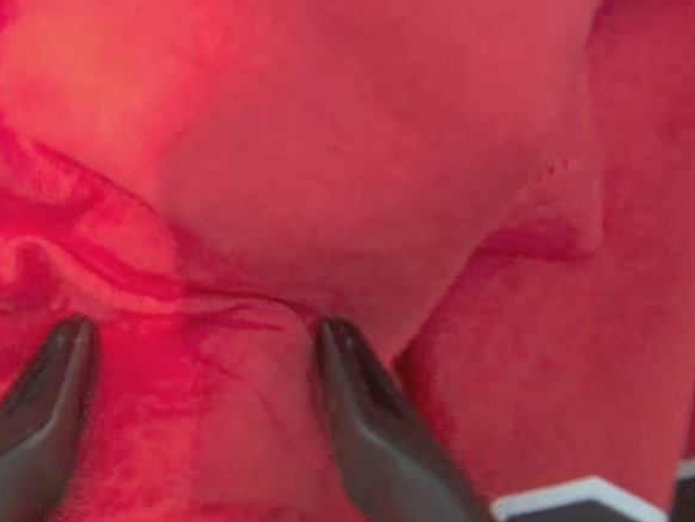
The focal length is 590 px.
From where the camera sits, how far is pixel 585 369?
0.110 meters

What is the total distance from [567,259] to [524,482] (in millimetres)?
39

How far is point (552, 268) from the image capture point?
11.6 cm

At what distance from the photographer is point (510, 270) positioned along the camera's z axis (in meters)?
0.118

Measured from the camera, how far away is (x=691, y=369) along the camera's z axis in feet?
0.358

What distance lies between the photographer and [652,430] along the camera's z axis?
105 millimetres

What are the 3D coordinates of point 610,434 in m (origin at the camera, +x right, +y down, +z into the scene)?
(0.041, 0.028, 0.106)

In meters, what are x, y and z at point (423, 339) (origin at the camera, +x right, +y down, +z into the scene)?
(0.014, 0.015, 0.118)

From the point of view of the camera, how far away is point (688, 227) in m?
0.114

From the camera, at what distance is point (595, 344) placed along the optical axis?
111mm

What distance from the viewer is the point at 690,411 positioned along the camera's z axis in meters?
0.110

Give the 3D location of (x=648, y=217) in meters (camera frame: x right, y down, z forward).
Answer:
(0.050, -0.007, 0.116)

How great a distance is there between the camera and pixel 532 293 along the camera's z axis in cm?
11.7
